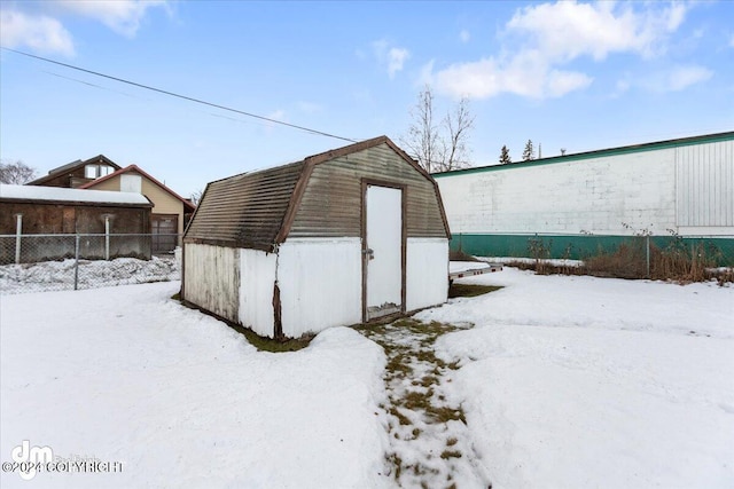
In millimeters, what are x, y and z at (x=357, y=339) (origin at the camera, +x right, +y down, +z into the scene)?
(-151, 1470, 5484)

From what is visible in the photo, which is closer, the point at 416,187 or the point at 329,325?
the point at 329,325

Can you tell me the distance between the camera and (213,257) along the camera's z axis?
712 cm

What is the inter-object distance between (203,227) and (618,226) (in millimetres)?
14834

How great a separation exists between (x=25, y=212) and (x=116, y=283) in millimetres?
7524

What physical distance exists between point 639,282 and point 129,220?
831 inches

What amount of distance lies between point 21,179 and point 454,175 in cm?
6263

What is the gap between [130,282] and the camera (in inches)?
460

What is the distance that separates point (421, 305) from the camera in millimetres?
7867

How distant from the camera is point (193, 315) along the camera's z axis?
7051mm

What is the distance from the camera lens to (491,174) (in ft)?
57.8

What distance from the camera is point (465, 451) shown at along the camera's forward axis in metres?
3.04

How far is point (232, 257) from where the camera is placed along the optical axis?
21.1 ft

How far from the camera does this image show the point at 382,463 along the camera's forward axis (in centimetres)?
281

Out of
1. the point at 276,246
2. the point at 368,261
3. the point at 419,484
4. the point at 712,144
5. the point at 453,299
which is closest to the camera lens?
the point at 419,484

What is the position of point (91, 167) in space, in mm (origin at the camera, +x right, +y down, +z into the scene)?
(-21446, -5974, 27609)

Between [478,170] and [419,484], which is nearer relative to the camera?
[419,484]

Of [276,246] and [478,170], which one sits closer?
[276,246]

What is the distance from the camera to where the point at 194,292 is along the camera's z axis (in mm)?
7938

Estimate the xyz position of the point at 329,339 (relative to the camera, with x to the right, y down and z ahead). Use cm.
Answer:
(-57, 144, 538)

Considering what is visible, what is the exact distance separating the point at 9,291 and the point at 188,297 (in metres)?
6.03

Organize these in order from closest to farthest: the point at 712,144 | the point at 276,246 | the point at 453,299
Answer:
the point at 276,246, the point at 453,299, the point at 712,144

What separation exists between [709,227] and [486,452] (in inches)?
557
